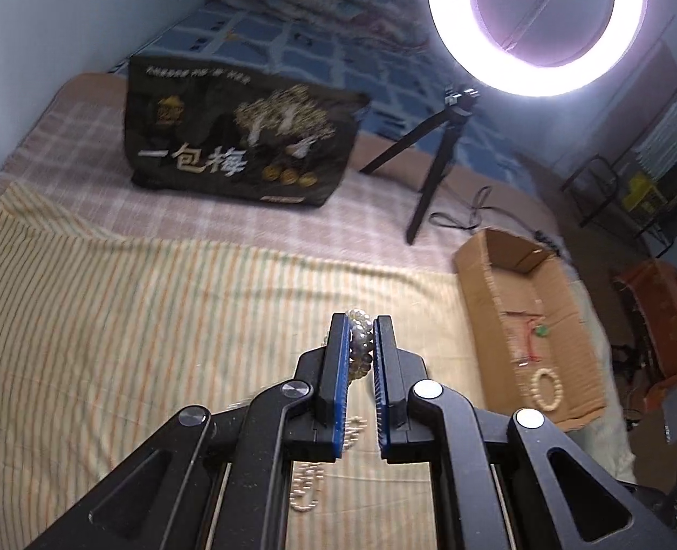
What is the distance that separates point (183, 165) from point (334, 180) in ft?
0.53

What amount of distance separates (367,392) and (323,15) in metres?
1.01

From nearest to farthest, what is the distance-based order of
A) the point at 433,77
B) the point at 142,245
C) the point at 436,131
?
1. the point at 142,245
2. the point at 436,131
3. the point at 433,77

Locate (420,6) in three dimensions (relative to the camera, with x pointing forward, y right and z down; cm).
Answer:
(73.9, 23.8, -80.3)

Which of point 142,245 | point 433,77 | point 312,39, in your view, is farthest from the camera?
point 433,77

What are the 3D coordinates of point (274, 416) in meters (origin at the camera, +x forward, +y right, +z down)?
(0.071, -0.015, 0.033)

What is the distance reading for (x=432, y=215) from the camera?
461 millimetres

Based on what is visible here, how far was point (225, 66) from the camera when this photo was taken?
23.0 cm

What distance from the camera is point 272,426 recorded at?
6.7 centimetres

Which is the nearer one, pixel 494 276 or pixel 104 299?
pixel 104 299

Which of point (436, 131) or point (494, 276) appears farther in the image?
point (436, 131)

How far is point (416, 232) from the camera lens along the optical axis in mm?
418

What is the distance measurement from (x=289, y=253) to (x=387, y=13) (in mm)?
907

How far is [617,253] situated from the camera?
5.401 ft

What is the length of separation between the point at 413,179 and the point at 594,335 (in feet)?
1.40

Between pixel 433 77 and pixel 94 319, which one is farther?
pixel 433 77

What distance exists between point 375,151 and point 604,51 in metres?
0.37

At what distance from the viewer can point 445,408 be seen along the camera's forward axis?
0.07 meters

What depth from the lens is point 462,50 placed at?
248 mm

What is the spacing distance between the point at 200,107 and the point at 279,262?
0.17 meters

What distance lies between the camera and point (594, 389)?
0.32 meters

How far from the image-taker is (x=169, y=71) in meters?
0.22

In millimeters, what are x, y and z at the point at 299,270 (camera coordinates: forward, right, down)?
(325, -38, -4)
